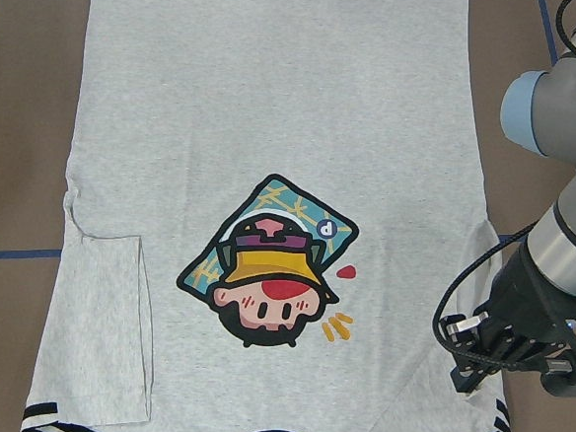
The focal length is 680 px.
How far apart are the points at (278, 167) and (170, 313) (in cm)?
22.3
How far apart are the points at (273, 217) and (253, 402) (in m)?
0.217
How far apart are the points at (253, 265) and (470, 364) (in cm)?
29.9
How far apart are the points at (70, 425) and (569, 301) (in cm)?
53.5
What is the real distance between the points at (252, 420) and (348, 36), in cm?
52.2
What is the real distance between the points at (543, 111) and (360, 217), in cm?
29.7
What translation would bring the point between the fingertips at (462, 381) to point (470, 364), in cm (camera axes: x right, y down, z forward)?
0.0, -2.8, -3.8
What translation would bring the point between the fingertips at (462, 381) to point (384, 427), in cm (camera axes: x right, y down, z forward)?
-6.8, 8.0, 8.8
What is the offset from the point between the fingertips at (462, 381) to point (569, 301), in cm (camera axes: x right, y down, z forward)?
5.2, -10.8, -14.3
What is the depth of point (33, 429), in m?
0.721
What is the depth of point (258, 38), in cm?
95.8
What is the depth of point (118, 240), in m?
0.822
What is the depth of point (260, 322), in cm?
79.3
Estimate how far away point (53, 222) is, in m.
0.836
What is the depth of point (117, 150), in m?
0.875
